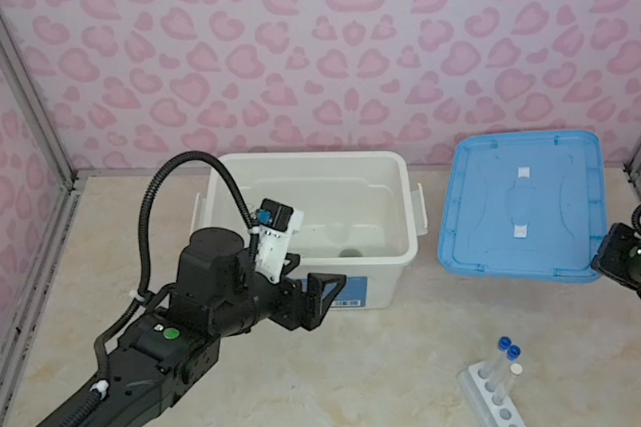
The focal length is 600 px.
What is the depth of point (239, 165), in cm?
100.3
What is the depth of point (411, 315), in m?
1.017
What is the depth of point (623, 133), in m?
1.205
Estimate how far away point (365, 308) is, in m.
1.006
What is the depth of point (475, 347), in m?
0.973
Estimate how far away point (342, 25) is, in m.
1.027
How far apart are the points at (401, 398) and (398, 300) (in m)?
0.173
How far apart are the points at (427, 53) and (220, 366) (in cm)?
64.5
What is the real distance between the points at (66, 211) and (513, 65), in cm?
90.8
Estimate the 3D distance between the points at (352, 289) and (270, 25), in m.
0.470
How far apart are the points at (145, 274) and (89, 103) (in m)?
0.627
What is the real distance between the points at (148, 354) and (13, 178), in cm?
68.6
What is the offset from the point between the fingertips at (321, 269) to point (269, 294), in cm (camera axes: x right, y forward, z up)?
-6.0, -9.7, -2.1
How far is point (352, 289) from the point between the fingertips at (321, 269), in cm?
17.3
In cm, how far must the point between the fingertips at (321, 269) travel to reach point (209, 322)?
21.5
